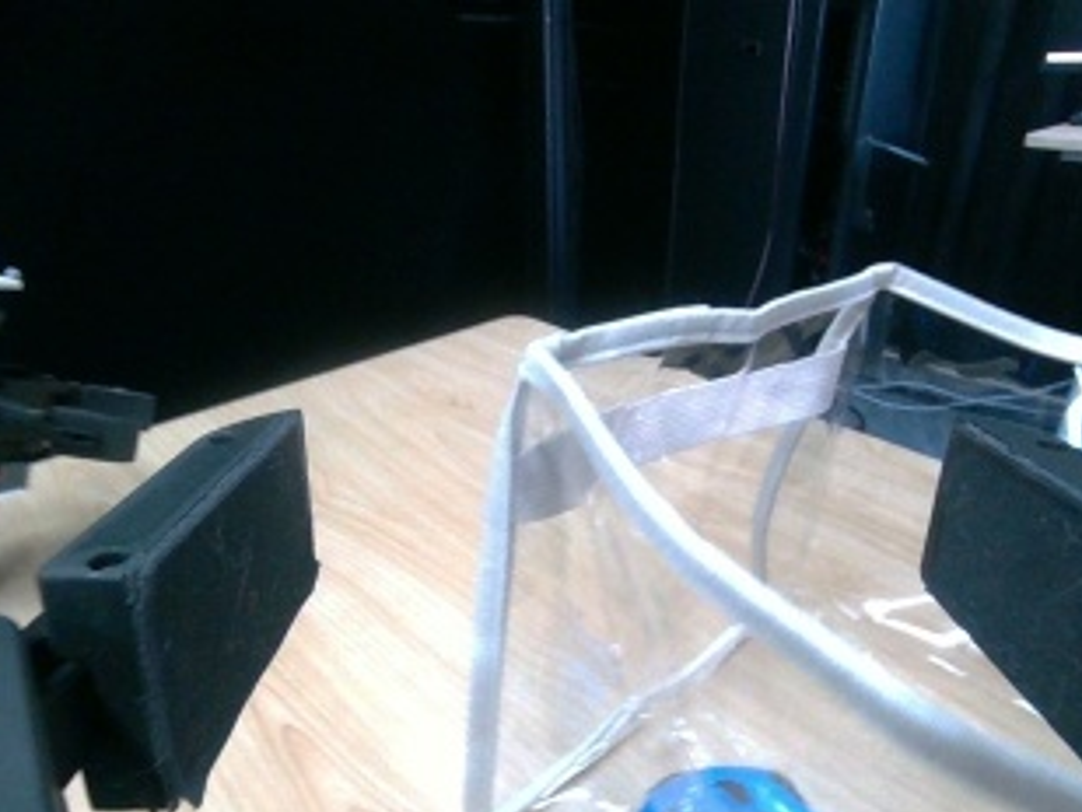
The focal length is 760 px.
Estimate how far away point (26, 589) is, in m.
0.445
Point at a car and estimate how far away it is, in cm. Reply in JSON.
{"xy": [719, 806], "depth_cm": 29.1}
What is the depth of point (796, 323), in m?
0.282
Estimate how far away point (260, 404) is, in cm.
67.9
